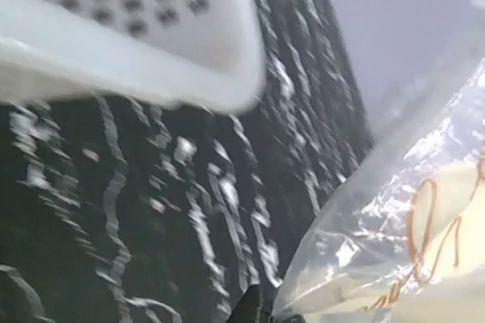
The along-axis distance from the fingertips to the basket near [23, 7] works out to 0.026 meters.
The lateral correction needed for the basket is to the left.
